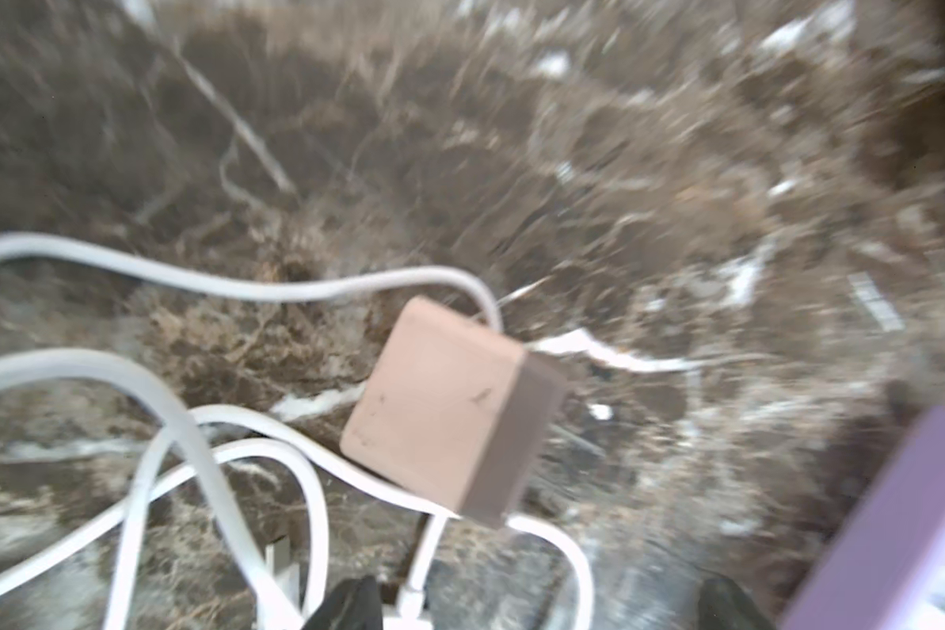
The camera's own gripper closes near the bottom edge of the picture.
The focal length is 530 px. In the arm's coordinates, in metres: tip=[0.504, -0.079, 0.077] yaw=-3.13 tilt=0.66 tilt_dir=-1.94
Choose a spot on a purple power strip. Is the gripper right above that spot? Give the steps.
Purple power strip: at (930, 601)
Going straight down, the gripper lands at: (474, 519)
Error right in the picture ≈ 0.134 m
Error up in the picture ≈ -0.025 m
Picture right, in the arm's axes = (cos(yaw), sin(yaw)) = (cos(-3.13), sin(-3.13)) = (-1.000, -0.012)
Picture up, in the arm's axes = (-sin(yaw), cos(yaw)) = (0.012, -1.000)
Move = error right × picture right + error up × picture up = 0.134 × (-1.000, -0.012) + (-0.025) × (0.012, -1.000) = (-0.134, 0.023) m
New position = tip + move = (0.504, -0.079) + (-0.134, 0.023) = (0.370, -0.056) m
Length of the move = √((-0.134)² + 0.023²) = 0.136 m
Lined up (within 0.02 m)? 0.136 ≥ 0.02, so no
